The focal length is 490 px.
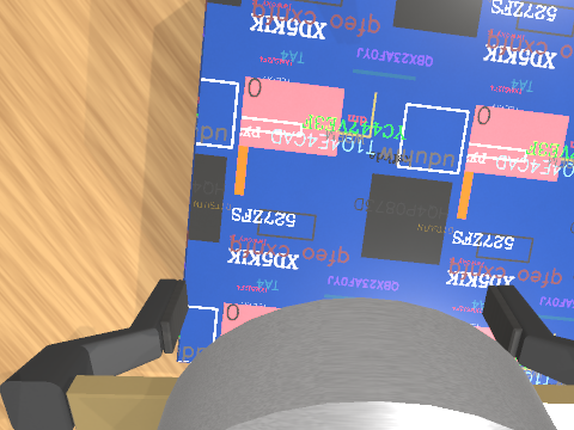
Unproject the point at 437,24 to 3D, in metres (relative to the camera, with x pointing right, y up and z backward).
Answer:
(0.055, 0.070, -0.179)

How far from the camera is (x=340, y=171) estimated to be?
18.7cm

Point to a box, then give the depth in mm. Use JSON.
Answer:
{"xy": [440, 164], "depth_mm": 188}

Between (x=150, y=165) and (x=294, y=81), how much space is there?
0.308 feet

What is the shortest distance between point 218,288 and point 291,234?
36 mm

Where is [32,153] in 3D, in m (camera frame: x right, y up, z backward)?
(-0.122, 0.029, -0.238)

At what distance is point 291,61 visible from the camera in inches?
7.10

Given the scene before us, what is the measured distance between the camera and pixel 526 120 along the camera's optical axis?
0.19 meters

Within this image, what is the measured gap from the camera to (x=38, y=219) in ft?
0.80

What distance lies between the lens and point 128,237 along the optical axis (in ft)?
0.81

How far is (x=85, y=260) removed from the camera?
0.809ft

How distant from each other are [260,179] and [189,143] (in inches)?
2.63

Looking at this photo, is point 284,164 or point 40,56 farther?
point 40,56

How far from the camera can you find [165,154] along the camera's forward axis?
23.9 centimetres

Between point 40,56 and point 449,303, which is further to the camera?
point 40,56

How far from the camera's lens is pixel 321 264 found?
19.3 centimetres

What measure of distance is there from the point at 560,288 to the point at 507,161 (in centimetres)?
5.7
